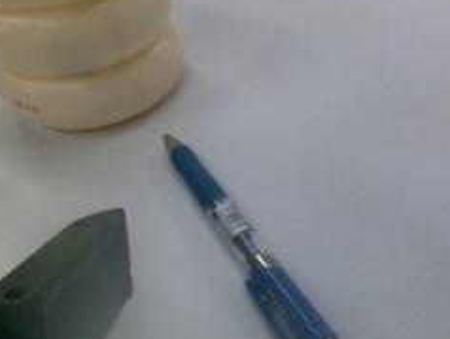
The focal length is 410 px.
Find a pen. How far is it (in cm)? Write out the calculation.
Location: (263, 266)
Edge pixels: (250, 292), (282, 267)
Span in the image = √((282 − 250)² + (292 − 267)²) = 41 px
Physical span ≈ 1.4 cm
Depth = focal length × physical span ÷ span in the image = 410 × 1.4 ÷ 41 = 14.0 cm
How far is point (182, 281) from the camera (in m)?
0.156
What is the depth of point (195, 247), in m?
0.166
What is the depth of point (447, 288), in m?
0.149
